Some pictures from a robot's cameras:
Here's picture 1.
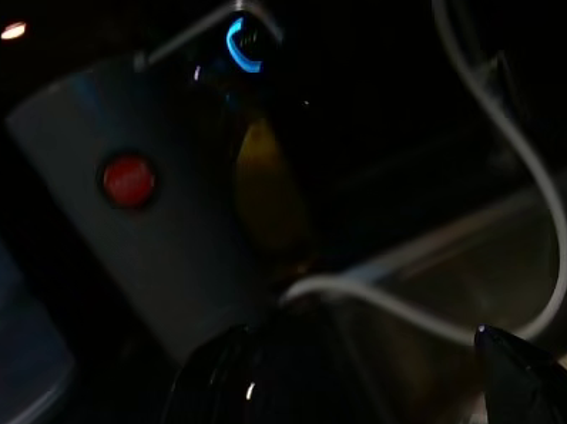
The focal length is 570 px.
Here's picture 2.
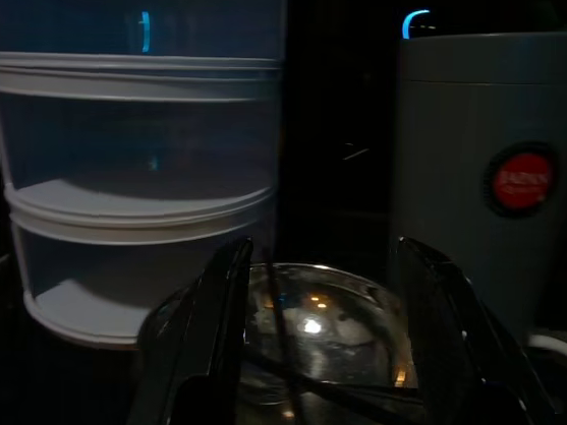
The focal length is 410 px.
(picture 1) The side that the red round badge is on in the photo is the left.
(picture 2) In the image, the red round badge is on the right.
